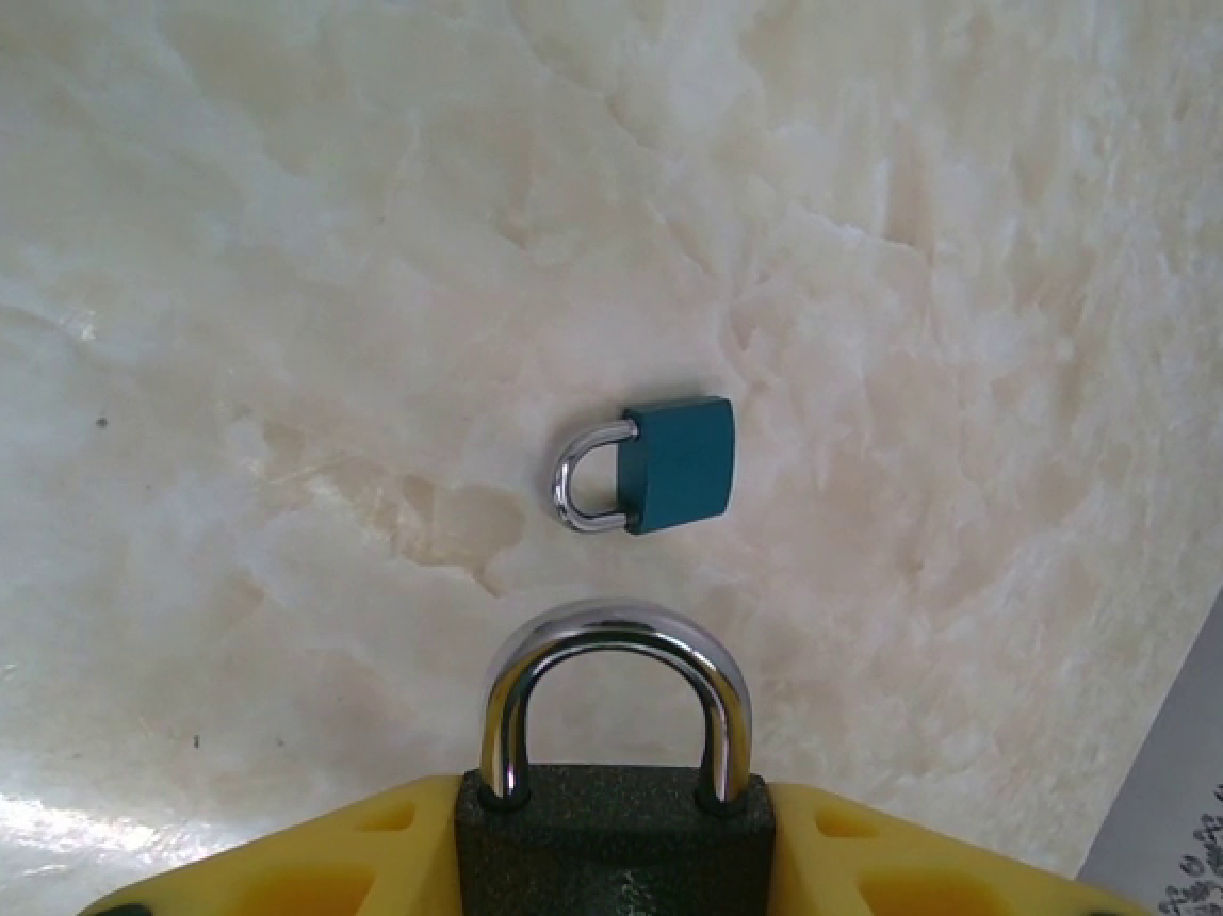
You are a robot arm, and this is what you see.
Prompt: Does `assert z(the small blue padlock @ (676, 446)) <= z(the steel shackle @ (633, 627))` pass, with z the distance along the camera's optical axis?
Response: No

Prompt: If the camera's near clipping plane were pushed steadily outward, which of the dark grey padlock @ (614, 882) or the small blue padlock @ (676, 446) would get clipped first?
Response: The dark grey padlock

